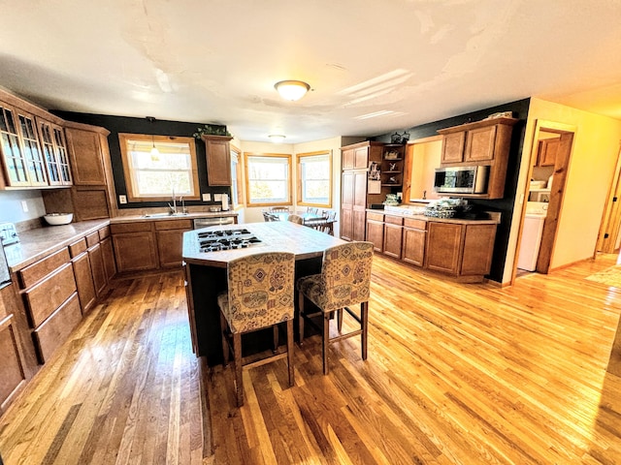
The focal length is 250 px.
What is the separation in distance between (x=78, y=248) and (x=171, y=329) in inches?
51.4

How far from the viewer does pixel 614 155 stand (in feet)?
13.9

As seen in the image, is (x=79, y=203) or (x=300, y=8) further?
(x=79, y=203)

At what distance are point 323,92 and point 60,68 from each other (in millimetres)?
2402

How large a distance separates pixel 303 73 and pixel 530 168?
3088mm

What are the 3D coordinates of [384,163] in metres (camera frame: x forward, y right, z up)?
(5.01, 1.46, 1.37)

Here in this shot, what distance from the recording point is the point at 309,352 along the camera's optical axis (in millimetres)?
2197

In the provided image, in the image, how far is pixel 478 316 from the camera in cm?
276

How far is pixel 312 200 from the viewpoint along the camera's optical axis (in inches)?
251

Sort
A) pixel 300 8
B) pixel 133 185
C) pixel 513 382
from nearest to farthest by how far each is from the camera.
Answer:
pixel 300 8 → pixel 513 382 → pixel 133 185

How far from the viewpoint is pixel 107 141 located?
3.80m

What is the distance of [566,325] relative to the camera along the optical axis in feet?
8.48

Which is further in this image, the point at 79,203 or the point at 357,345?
the point at 79,203

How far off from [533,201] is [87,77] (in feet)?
21.7

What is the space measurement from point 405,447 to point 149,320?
8.49ft

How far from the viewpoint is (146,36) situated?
1735 millimetres

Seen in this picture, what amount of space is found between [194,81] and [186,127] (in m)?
1.91

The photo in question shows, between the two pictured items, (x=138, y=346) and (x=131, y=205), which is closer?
(x=138, y=346)

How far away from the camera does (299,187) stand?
6.46m

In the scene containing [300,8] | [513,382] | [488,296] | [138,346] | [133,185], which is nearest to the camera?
[300,8]

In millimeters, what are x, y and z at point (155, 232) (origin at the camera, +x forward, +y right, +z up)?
(3797, -2314, -7)

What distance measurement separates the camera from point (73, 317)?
2.45m

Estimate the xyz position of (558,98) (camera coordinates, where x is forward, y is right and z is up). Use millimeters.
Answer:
(3066, 2993, 1623)
